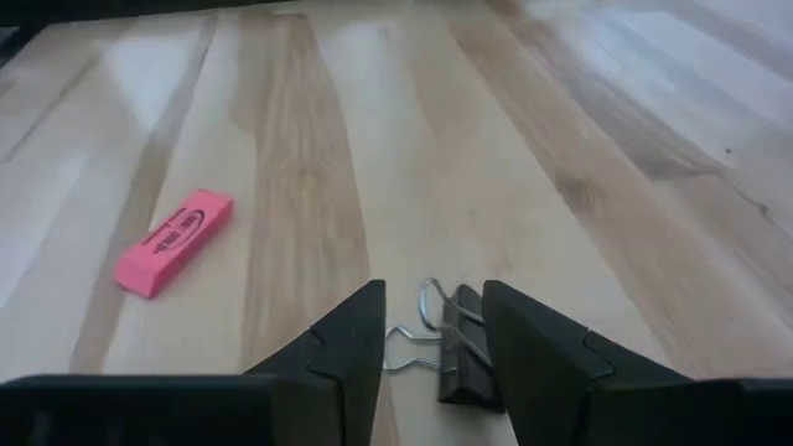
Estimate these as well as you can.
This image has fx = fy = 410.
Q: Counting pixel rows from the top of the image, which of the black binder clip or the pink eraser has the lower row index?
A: the pink eraser
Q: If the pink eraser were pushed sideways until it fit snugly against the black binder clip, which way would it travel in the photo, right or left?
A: right
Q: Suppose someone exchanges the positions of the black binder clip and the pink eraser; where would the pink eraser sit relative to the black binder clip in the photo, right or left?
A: right
